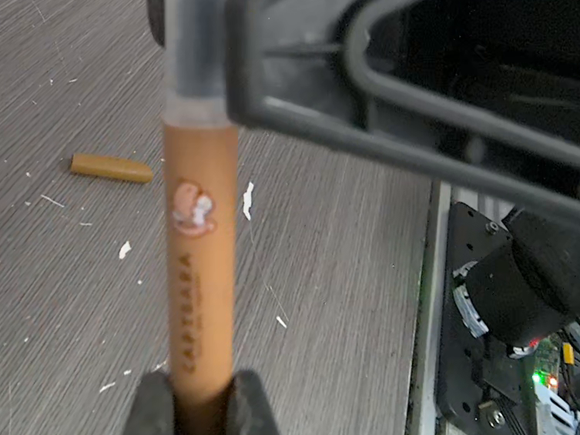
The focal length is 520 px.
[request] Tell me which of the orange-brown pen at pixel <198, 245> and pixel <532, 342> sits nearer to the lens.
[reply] Out of the orange-brown pen at pixel <198, 245> and pixel <532, 342>, closest to the camera is the orange-brown pen at pixel <198, 245>.
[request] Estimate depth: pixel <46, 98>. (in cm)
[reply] Pixel <46, 98> has a depth from the camera of 36.1 centimeters.
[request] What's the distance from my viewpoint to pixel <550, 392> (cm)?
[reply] From the viewpoint of this photo, pixel <550, 392> is 46.1 centimeters away.
